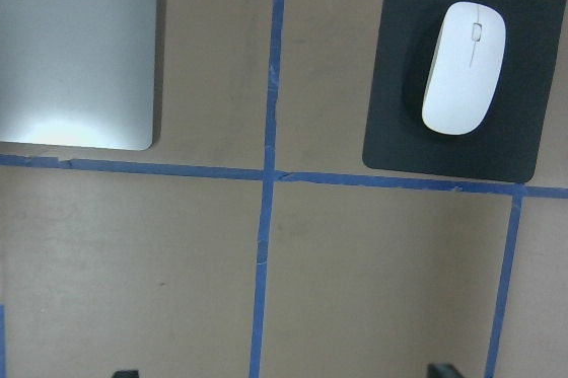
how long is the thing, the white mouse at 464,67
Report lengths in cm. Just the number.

11

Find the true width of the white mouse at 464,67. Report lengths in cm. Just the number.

6

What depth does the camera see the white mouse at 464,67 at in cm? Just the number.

40

